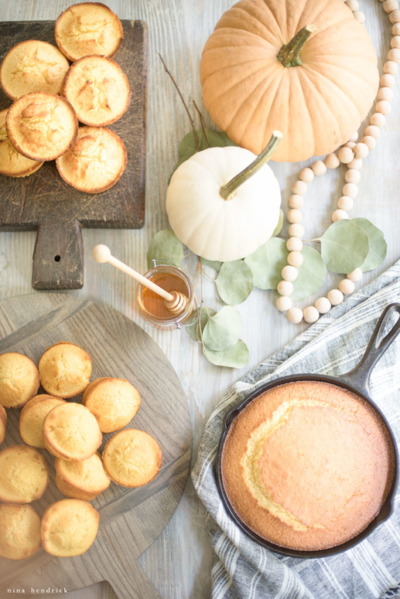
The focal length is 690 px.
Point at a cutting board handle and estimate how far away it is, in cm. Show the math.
Pixel: (58, 255)
Edges: (55, 289), (64, 220)
Span in pixels = sqrt((64 - 55)^2 + (289 - 220)^2) = 70 px
Real span ≈ 8.5 cm
Distance from the camera = focal length * real span / span in pixels = 690 * 8.5 / 70 = 83.8 cm
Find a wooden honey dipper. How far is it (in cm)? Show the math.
Pixel: (169, 298)
Edges: (94, 247), (183, 307)
Span in pixels = sqrt((183 - 94)^2 + (307 - 247)^2) = 107 px
Real span ≈ 12.4 cm
Distance from the camera = focal length * real span / span in pixels = 690 * 12.4 / 107 = 80.0 cm
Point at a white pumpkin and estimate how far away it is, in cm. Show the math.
Pixel: (219, 212)
Edges: (185, 244), (279, 134)
Span in pixels = sqrt((279 - 185)^2 + (244 - 134)^2) = 145 px
Real span ≈ 17.0 cm
Distance from the camera = focal length * real span / span in pixels = 690 * 17.0 / 145 = 80.9 cm
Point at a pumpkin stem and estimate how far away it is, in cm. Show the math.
Pixel: (251, 168)
Edges: (222, 197), (281, 133)
Span in pixels = sqrt((281 - 222)^2 + (197 - 133)^2) = 87 px
Real span ≈ 9.0 cm
Distance from the camera = focal length * real span / span in pixels = 690 * 9.0 / 87 = 71.4 cm
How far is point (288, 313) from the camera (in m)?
0.90
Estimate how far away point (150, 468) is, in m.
0.81
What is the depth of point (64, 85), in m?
0.84
